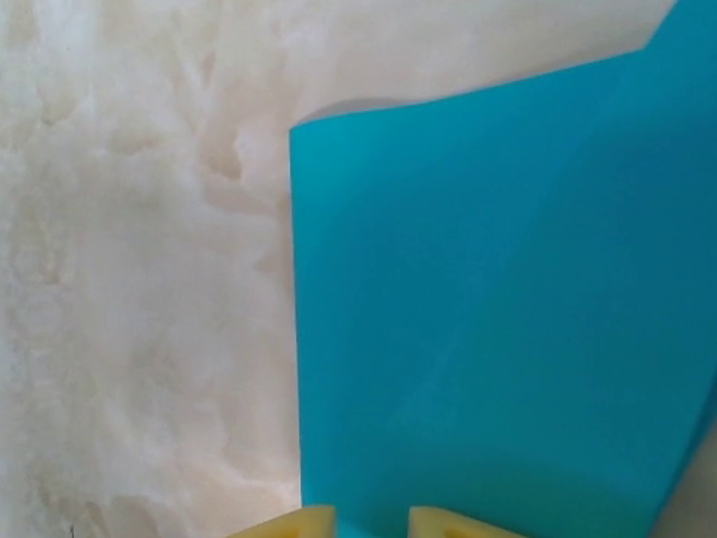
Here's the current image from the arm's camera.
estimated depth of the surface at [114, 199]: 0.15 meters
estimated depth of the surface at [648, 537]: 0.07 meters
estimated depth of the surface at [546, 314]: 0.07 meters
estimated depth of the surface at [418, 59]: 0.09 meters
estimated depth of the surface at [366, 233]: 0.09 meters
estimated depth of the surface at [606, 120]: 0.07 meters
